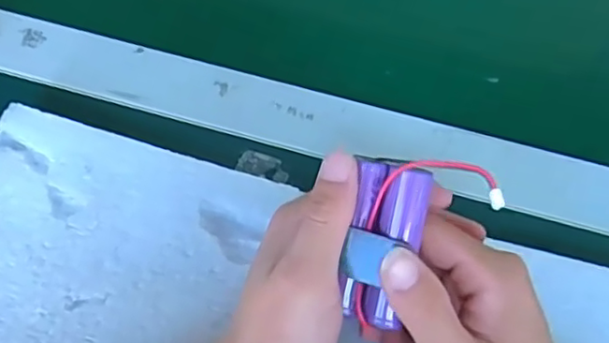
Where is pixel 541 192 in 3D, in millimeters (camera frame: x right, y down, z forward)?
(135, 11, 360)

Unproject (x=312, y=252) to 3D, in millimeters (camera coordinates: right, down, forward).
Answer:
(3, 30, 236)

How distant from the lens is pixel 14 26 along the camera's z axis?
369 mm

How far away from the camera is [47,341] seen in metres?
0.302

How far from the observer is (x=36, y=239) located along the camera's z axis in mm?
317

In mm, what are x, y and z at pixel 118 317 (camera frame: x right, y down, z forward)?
(-94, 72, 310)

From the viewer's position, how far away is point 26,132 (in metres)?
0.329

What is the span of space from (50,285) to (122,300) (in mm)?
37

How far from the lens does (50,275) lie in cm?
31.2

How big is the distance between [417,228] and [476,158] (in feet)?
0.402

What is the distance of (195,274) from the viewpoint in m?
0.319

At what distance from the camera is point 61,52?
1.210 ft

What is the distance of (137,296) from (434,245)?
15.2 centimetres

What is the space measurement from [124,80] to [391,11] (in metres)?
0.252

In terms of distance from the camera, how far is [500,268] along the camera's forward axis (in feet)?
0.827

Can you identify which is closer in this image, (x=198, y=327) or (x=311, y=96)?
(x=198, y=327)

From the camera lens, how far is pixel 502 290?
248 millimetres

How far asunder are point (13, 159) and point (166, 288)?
10.9cm

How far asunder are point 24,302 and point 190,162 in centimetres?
10.9
